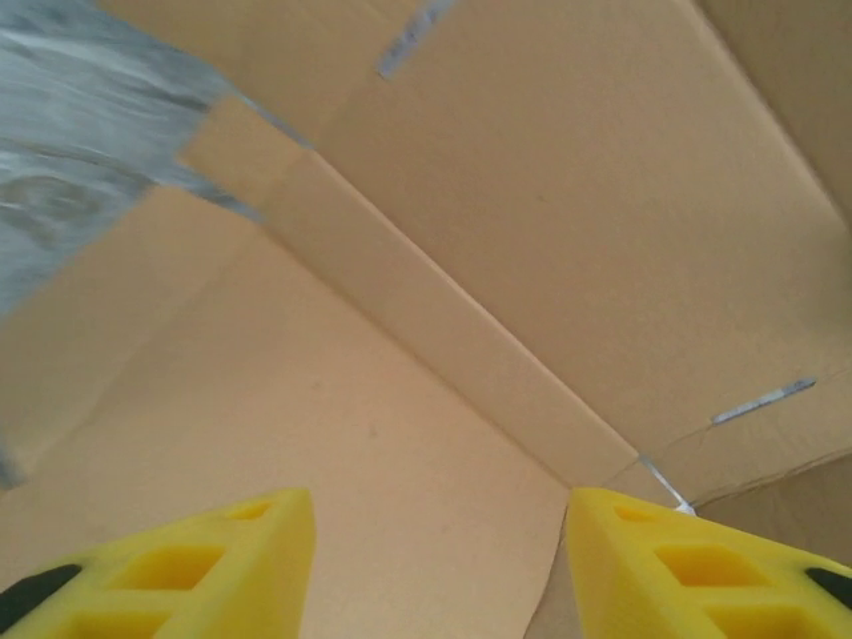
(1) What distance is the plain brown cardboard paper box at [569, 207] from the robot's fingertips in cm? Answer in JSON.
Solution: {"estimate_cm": 20.4}
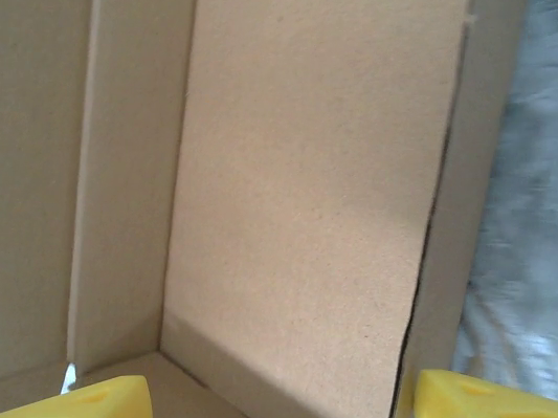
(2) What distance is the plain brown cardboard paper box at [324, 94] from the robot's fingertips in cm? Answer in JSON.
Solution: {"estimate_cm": 10.0}
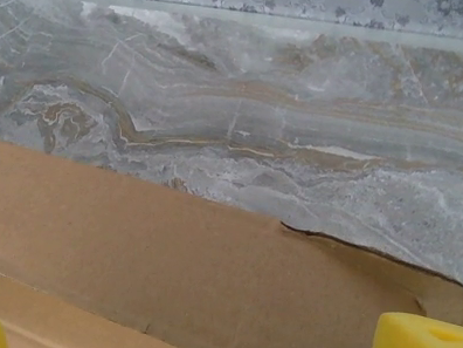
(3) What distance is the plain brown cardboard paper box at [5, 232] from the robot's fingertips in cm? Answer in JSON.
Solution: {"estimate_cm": 8.2}
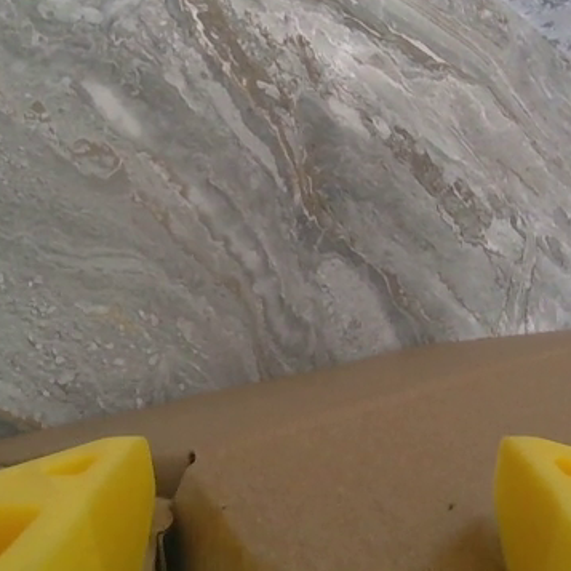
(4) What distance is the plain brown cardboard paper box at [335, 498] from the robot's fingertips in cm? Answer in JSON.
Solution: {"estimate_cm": 1.3}
